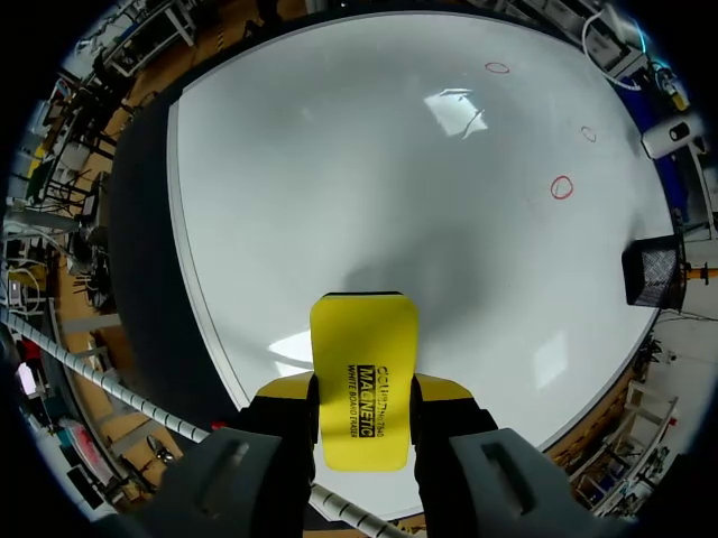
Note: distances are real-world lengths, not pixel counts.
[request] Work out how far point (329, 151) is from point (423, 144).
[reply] about 7.5cm
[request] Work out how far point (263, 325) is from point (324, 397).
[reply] about 9.0cm
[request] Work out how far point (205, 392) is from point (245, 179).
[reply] about 19.2cm
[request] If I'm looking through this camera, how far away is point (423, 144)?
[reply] about 16.3cm
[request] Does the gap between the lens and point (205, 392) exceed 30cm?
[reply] nope
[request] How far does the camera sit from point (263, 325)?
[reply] about 16.2cm
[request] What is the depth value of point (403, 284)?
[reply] about 16.1cm
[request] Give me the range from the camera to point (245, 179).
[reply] about 16.4cm
